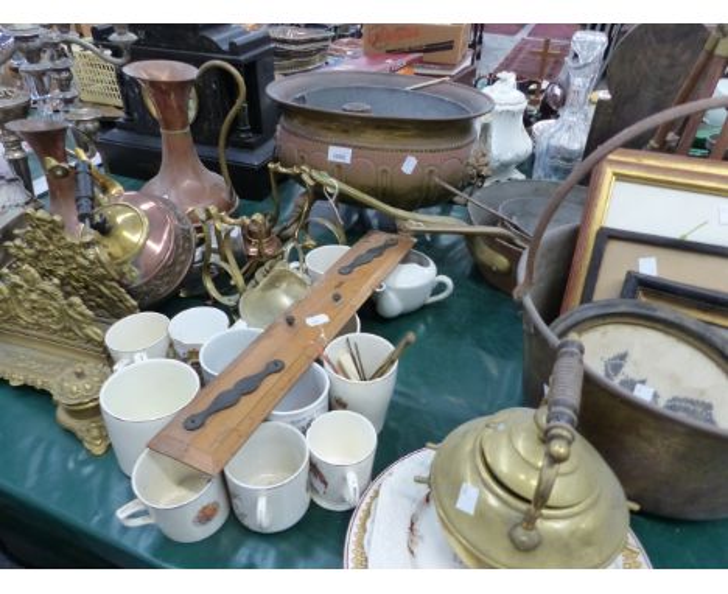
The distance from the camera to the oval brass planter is 0.96 meters.
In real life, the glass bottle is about 0.26 meters long.
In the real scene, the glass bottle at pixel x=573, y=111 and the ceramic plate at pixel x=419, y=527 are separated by 0.83 meters, point to point.
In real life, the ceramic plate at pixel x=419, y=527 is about 0.28 meters long.
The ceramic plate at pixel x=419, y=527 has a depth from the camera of 0.66 meters.
